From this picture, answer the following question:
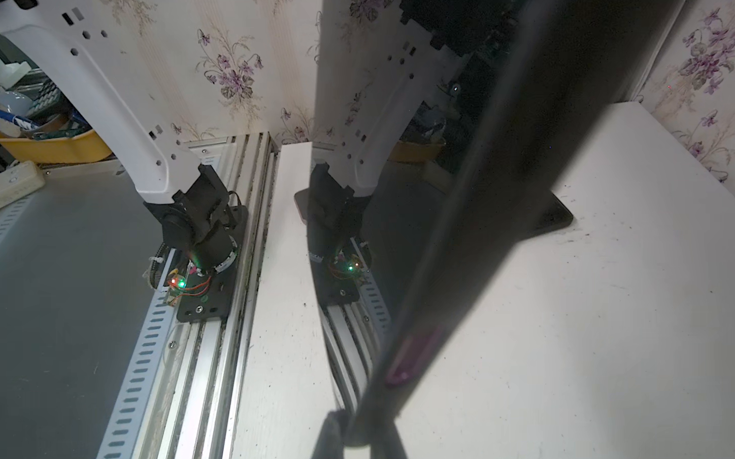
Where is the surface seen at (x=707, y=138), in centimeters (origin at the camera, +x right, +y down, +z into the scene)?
(55.2, -13.9, 58.1)

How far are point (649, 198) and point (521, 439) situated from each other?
410mm

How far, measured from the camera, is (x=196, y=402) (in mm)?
389

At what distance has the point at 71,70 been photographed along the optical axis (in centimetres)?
29.1

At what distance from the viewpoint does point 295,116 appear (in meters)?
0.715

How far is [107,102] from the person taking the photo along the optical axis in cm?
31.5

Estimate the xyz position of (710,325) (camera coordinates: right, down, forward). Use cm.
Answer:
(39.5, 10.4, 40.5)

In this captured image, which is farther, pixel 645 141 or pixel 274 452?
pixel 645 141

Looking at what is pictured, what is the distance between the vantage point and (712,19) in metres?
0.581

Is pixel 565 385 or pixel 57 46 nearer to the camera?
pixel 57 46

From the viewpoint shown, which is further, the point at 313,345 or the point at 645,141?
the point at 645,141

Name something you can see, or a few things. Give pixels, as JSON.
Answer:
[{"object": "purple side button", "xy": [409, 359]}]

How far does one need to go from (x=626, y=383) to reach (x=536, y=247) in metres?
0.182

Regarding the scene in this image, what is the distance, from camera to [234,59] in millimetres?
628

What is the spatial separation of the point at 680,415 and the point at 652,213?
10.87 inches

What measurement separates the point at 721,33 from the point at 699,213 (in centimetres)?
28.8

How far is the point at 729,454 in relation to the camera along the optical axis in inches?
12.87

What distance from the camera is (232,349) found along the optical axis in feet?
1.407
